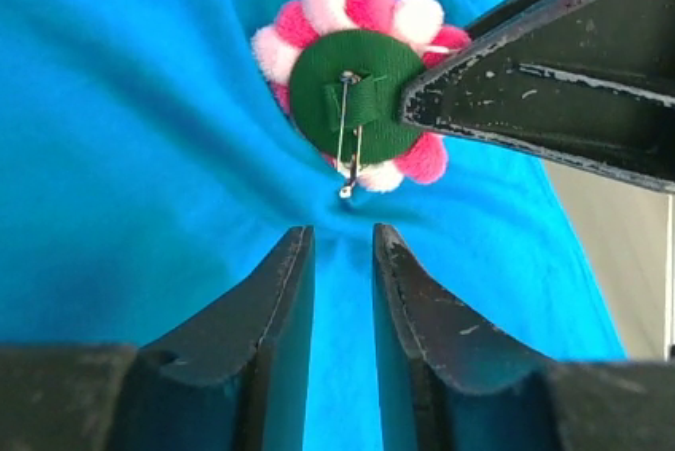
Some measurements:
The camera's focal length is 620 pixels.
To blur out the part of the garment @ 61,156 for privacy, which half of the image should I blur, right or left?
Left

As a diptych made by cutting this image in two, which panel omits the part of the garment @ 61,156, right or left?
Right

